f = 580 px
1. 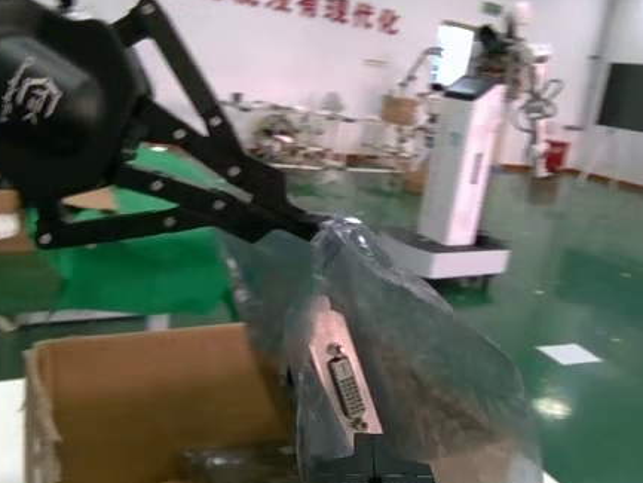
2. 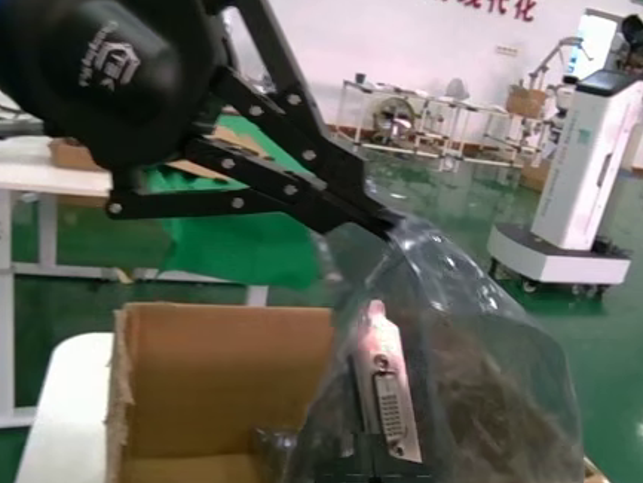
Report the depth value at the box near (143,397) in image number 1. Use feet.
1.8
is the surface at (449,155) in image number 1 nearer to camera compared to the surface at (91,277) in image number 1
no
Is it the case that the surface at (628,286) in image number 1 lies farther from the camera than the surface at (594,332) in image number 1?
yes
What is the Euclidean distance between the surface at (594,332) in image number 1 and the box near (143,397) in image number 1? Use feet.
9.6
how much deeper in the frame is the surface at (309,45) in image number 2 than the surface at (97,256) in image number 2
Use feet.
11.0
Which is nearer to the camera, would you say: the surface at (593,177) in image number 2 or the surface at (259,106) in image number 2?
surface at (259,106) in image number 2
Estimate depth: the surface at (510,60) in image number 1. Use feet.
10.2
